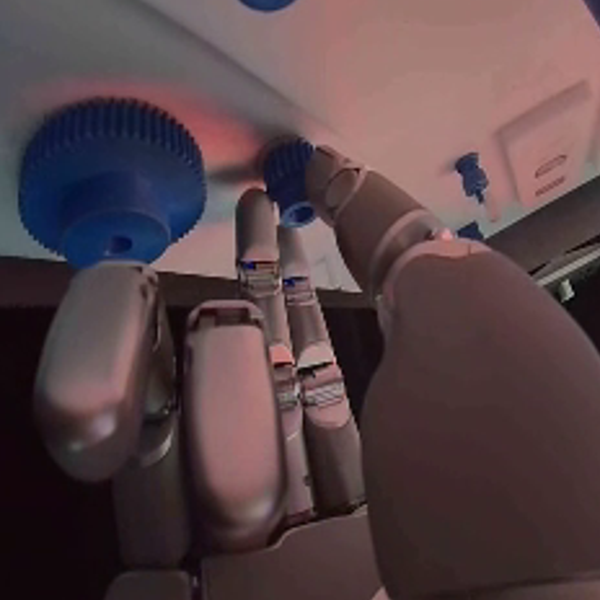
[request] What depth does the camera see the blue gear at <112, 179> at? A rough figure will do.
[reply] About 9 cm from the camera.
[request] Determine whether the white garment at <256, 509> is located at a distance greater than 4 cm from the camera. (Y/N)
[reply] I'd need a view that shows the white garment, and this one doesn't.
